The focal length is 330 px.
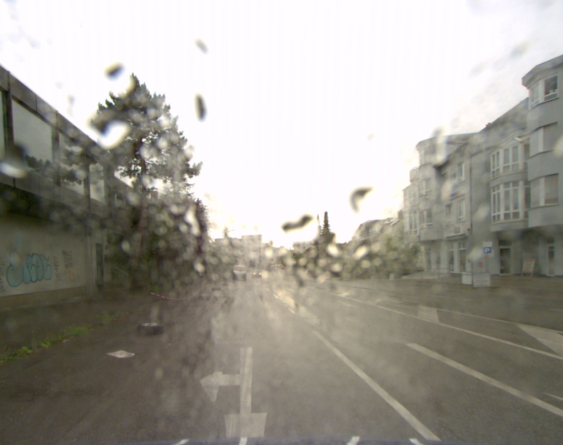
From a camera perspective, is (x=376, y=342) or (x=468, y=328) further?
(x=468, y=328)

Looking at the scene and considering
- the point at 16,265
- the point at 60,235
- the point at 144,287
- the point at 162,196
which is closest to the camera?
the point at 16,265

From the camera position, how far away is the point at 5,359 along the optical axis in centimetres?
499

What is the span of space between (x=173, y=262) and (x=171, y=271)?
1094 mm

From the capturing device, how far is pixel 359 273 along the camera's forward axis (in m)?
41.0

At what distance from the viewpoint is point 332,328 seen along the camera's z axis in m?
8.73

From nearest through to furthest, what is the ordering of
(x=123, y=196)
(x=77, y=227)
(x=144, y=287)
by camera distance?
1. (x=77, y=227)
2. (x=144, y=287)
3. (x=123, y=196)

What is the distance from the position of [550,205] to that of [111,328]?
76.3ft

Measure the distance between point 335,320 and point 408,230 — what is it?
88.9 feet

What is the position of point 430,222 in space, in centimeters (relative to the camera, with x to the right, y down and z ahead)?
(1307, 19, 3162)

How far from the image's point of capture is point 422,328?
27.6 feet

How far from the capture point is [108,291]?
15317mm

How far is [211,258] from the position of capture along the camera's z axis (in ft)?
145

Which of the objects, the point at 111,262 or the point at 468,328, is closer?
the point at 468,328

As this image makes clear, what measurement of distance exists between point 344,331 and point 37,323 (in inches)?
337

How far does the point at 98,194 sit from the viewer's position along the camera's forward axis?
55.5ft

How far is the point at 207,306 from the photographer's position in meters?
14.3

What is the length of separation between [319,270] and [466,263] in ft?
119

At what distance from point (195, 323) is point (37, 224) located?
8.17 meters

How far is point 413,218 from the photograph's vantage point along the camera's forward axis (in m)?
34.0

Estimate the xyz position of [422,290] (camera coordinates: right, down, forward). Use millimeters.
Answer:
(8285, 4164, 20422)

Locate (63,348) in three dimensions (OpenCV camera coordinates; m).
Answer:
(-4.73, 2.69, 6.35)

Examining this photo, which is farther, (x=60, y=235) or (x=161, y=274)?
(x=161, y=274)
